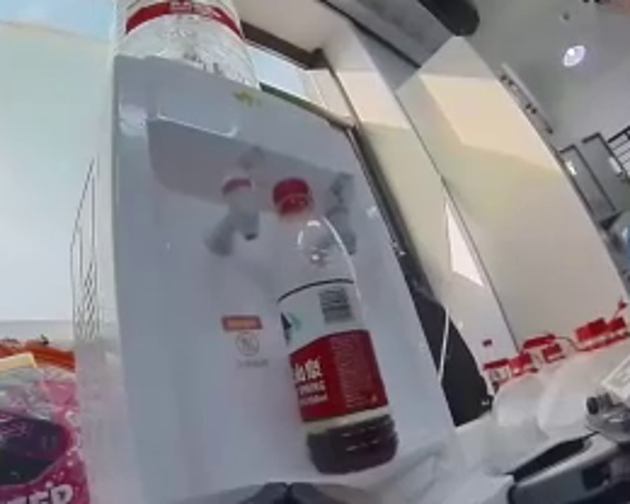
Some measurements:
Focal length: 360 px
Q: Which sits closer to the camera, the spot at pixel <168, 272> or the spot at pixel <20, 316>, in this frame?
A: spot at pixel <168, 272>
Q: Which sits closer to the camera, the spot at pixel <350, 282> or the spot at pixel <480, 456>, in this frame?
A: spot at pixel <350, 282>
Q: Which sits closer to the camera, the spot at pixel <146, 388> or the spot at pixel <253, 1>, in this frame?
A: spot at pixel <146, 388>
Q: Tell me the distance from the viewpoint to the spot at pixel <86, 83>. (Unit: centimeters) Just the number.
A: 106.2
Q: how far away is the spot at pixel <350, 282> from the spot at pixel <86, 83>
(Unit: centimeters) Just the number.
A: 127.7
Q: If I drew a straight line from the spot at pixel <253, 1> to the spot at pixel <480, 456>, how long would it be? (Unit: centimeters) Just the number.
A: 224.3
